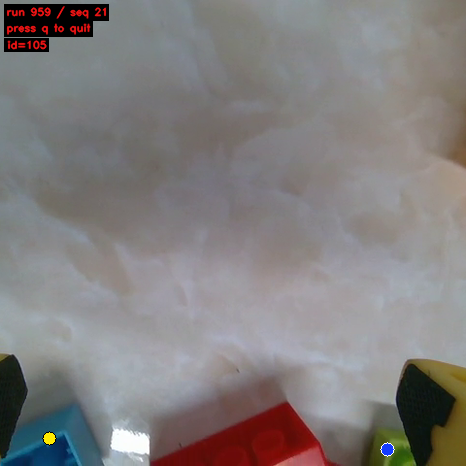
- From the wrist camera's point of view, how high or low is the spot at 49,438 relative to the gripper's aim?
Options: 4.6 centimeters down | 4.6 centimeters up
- 4.6 centimeters down
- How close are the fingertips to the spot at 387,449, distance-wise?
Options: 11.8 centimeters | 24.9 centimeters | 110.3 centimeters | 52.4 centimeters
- 11.8 centimeters
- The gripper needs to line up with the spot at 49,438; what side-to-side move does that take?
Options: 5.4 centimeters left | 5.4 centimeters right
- 5.4 centimeters left
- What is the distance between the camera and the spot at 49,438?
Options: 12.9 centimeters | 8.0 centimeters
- 12.9 centimeters
